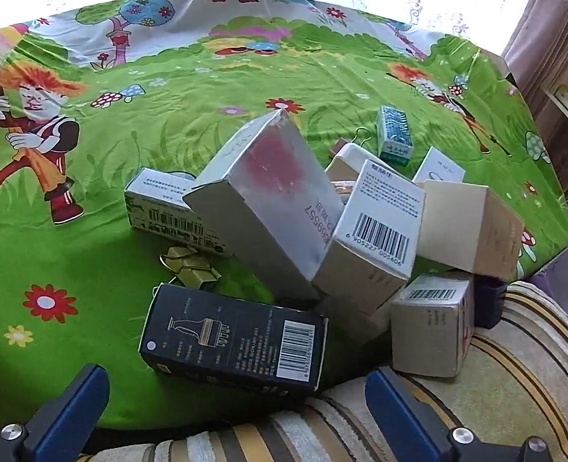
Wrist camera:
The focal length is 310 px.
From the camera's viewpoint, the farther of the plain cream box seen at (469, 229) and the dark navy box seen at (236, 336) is the plain cream box.
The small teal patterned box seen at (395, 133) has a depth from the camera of 28.9 centimetres.
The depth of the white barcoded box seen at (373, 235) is 13.8 centimetres.
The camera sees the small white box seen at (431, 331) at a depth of 13.9 centimetres.
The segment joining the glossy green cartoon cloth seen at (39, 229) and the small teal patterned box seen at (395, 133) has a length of 32.4 centimetres.
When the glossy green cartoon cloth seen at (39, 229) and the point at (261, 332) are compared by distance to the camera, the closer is the point at (261, 332).
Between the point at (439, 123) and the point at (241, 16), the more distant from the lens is the point at (241, 16).
